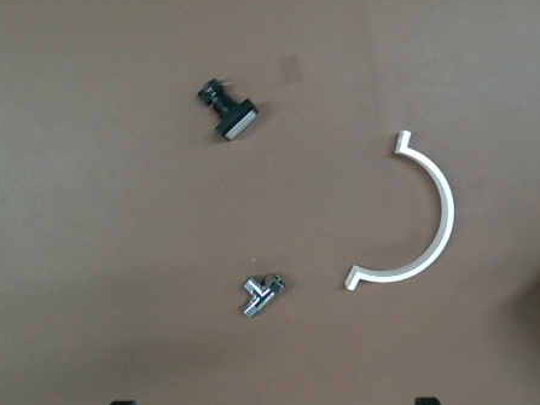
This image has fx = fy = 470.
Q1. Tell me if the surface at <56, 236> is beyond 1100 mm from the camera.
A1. No.

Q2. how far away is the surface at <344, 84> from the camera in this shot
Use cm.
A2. Roughly 54.6 cm.

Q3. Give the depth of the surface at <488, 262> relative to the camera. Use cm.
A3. 55.1 cm or so.

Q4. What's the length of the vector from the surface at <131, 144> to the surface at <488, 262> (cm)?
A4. My estimate is 45.1 cm.

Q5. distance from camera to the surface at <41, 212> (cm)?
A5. About 57.2 cm from the camera.

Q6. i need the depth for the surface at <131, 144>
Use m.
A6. About 0.562 m.

